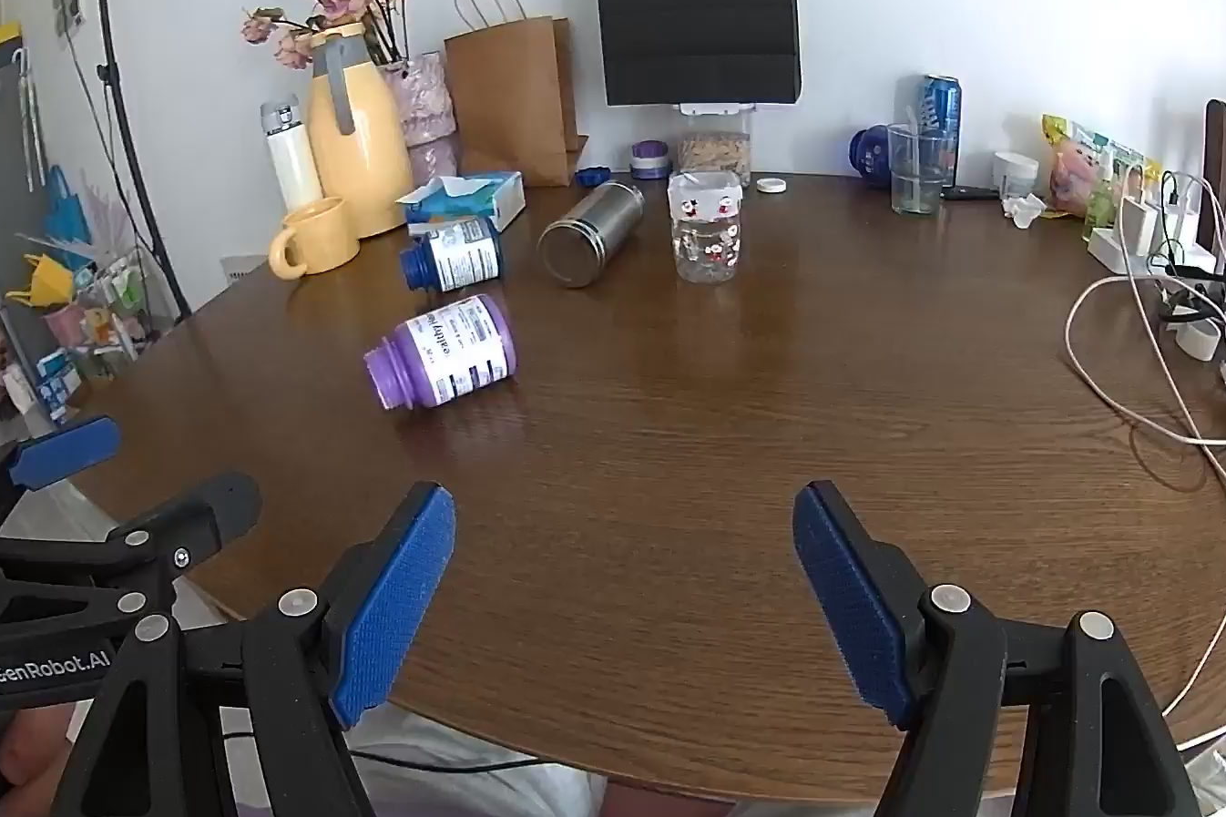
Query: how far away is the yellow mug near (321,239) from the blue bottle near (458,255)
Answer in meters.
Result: Somewhere around 0.257 meters.
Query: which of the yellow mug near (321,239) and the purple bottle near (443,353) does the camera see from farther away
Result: The yellow mug is farther.
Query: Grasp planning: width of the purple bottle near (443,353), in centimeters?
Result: It measures about 5.9 centimeters.
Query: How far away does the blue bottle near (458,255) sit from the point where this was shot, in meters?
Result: Close to 0.510 meters.
